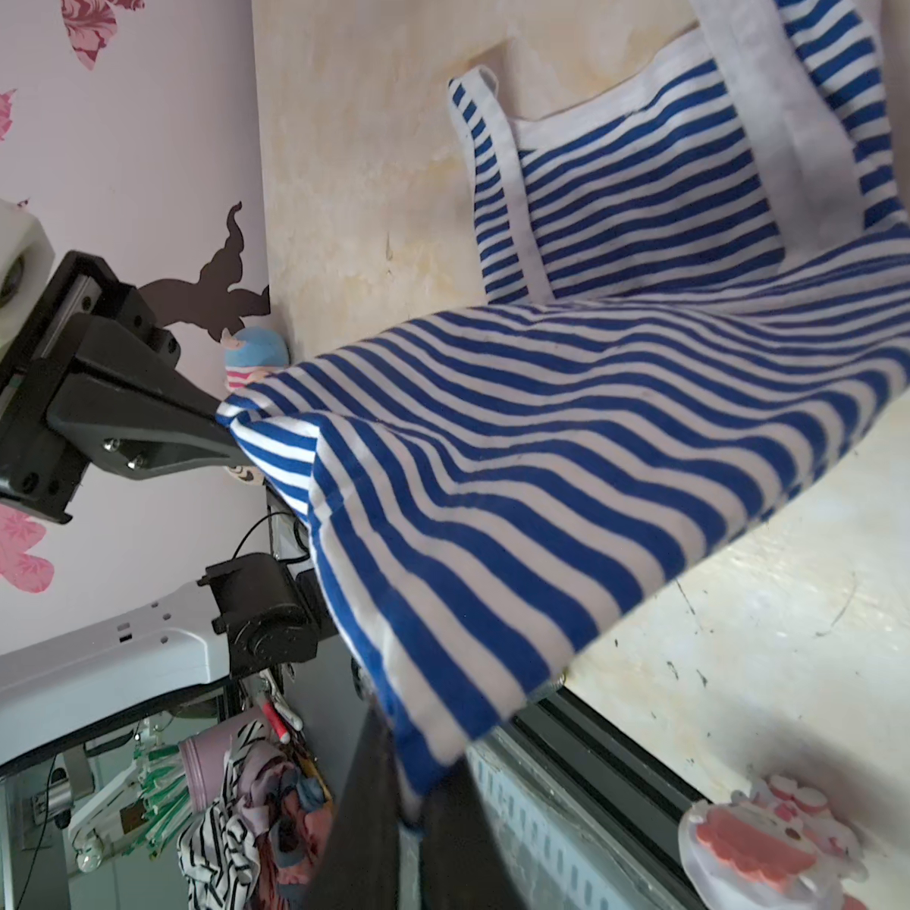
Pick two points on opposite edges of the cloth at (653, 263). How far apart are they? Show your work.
Real size ≈ 22.2 cm
Edges: (310, 540), (881, 81)
Size in the image = √((881 - 310)² + (540 - 81)²) = 733 px
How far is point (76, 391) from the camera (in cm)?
20.1
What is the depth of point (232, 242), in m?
0.681
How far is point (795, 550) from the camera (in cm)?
20.3
